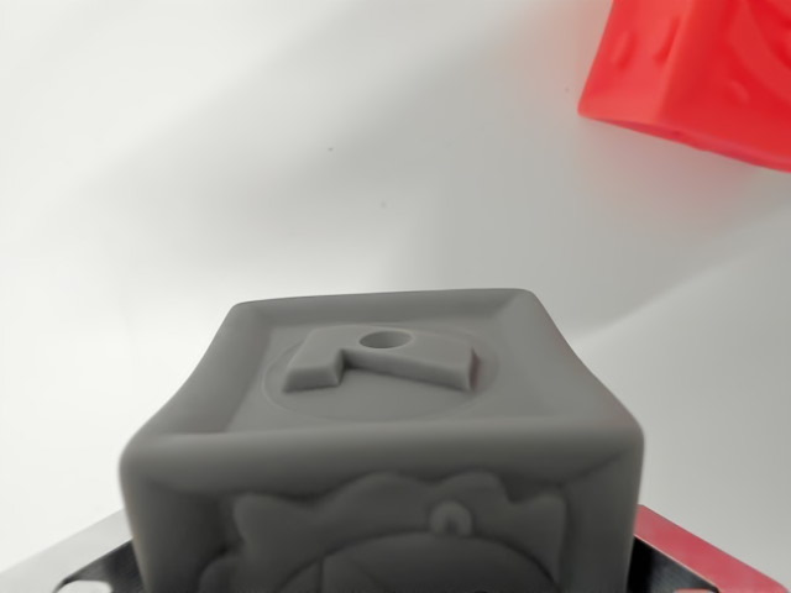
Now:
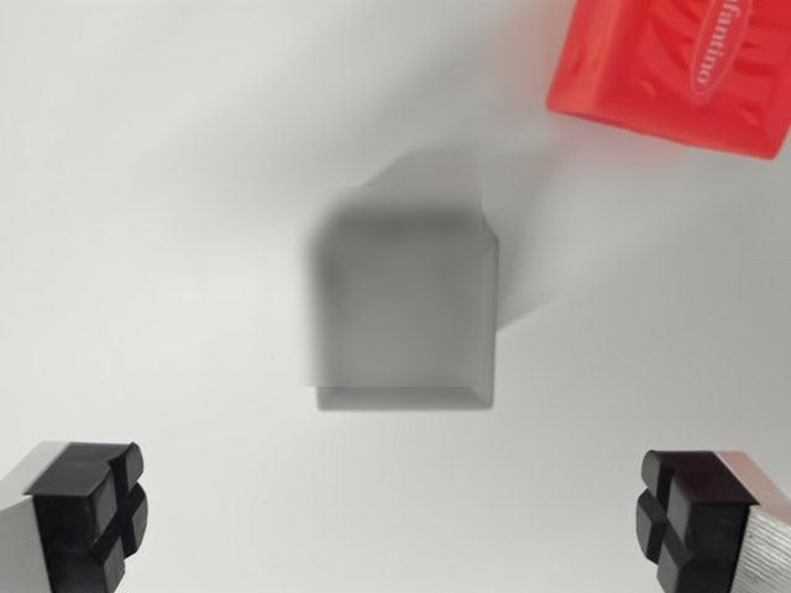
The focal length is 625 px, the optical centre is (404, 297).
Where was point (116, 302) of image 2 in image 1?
[26, 347]
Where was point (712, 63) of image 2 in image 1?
out of view
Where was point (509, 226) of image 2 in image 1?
[526, 262]
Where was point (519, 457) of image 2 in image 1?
hidden
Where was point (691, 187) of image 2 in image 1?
[757, 217]
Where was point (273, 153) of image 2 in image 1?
[225, 164]
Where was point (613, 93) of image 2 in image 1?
[688, 96]
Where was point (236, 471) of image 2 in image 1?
hidden
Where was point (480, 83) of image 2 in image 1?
[493, 79]
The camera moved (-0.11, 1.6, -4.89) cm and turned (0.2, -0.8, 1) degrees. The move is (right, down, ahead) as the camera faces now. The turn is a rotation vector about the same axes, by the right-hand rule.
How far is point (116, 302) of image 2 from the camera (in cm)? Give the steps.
Same point in image 1: (26, 347)
Lens distortion: small
Corrected for the turn = (26, 347) rotated by (-0.2, 0.8, -1) degrees = (39, 355)
Parallax in x = 39 - 116 = -77 px
Pixels from centre = 39 - 404 = -365 px
Depth = (focal length × move right - pixels from centre × move ahead) / parallax = (625 × (-0.11) - (-365) × (-4.89)) / (-77) = (-68.75 - 1784.85) / (-77) = -1853.6 / (-77) = 24.1 cm
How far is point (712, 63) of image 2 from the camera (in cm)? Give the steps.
Same point in image 1: out of view, so can't triangulate
Depth ≈ 16.3 cm
